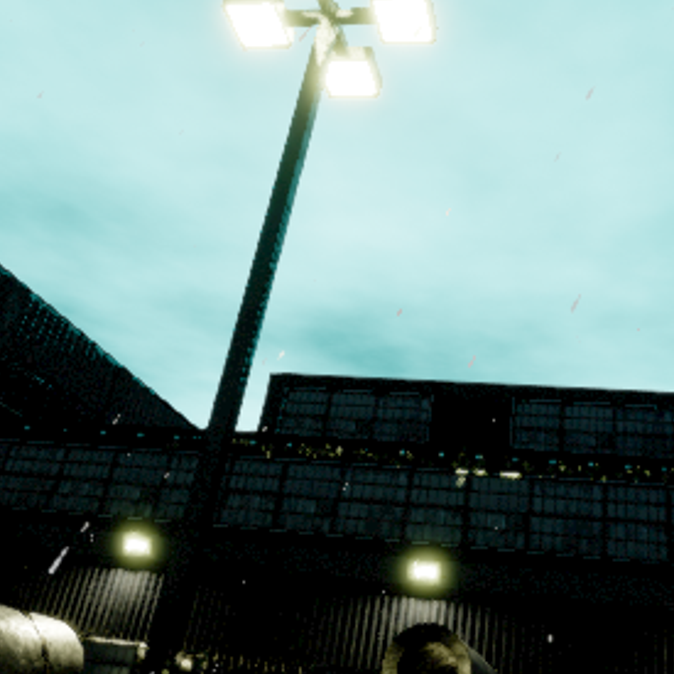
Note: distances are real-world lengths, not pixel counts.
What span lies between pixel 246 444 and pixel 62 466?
423 centimetres

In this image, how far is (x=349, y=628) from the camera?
1512 cm

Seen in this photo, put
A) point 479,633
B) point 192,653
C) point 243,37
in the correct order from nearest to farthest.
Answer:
point 243,37, point 479,633, point 192,653

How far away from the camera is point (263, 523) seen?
656 inches

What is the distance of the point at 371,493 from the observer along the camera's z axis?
641 inches

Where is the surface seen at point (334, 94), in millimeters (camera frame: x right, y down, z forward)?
(7, -3185, 10158)

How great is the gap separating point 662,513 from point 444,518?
4.21 meters

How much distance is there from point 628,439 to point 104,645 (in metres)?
12.0

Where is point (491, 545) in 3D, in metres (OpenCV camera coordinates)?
(3.04, 3.98, 15.16)

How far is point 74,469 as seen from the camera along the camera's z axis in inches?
725

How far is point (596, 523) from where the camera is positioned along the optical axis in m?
14.8

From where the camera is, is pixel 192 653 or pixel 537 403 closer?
pixel 192 653

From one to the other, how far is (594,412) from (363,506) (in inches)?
253

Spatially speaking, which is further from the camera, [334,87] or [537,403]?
[537,403]

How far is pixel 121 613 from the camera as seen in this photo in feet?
54.2

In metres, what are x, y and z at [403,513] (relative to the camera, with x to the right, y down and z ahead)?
(1.41, 3.48, 15.92)

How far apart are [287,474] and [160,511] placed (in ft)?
9.05

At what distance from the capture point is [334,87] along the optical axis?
32.9 ft

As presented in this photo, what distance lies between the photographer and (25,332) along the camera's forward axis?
103ft

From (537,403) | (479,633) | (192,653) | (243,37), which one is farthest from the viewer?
(537,403)

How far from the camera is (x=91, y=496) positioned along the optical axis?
710 inches

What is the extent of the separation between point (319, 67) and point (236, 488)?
10644 millimetres

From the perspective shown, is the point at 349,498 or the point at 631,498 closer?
the point at 631,498
